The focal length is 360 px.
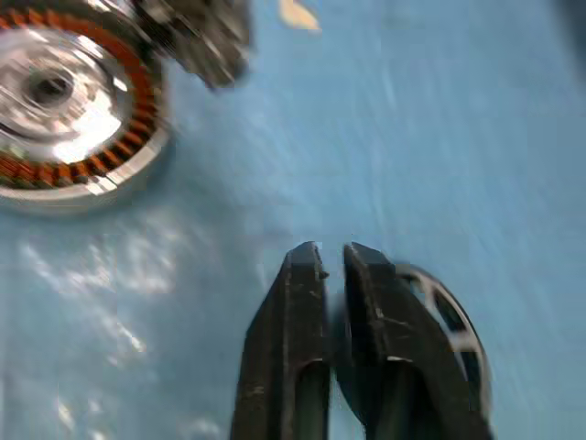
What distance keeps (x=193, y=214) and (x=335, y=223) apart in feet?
0.249

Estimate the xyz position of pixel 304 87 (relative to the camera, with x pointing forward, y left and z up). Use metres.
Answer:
(0.221, -0.010, 0.082)

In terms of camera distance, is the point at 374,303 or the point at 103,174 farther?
the point at 103,174

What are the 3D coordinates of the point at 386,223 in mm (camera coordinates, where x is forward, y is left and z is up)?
(213, -58, -1)

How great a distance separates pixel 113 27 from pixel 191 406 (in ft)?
0.533

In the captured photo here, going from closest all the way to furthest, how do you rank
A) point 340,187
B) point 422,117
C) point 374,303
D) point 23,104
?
point 374,303 → point 23,104 → point 340,187 → point 422,117

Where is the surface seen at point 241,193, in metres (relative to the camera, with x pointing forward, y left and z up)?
(0.186, 0.024, 0.014)

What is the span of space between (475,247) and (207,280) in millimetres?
172

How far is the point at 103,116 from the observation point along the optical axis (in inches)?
5.71

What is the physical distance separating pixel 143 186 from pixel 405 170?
0.511 feet

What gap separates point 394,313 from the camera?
67 millimetres

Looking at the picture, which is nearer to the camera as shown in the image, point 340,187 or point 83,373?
point 83,373

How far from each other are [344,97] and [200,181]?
11.2cm

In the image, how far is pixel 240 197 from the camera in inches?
7.30

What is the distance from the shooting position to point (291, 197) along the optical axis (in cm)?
19.6

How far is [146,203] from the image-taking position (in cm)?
16.9

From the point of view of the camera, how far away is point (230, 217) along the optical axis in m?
0.181

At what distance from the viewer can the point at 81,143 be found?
0.142 m

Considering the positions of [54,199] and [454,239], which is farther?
[454,239]

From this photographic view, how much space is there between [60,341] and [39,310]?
15mm

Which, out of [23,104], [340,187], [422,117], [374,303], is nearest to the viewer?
[374,303]

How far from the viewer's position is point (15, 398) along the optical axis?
13.3cm

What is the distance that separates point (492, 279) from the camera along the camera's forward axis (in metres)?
0.231
